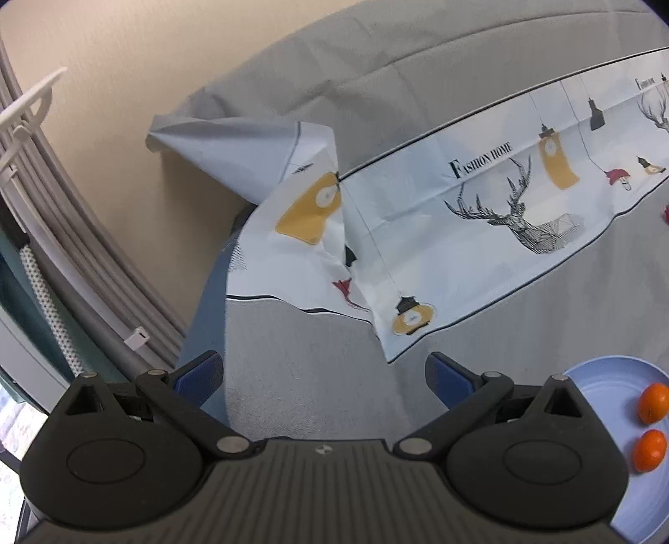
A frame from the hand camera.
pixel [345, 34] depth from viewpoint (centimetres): 36.2
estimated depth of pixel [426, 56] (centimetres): 36.8
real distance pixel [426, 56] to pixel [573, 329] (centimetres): 42.9
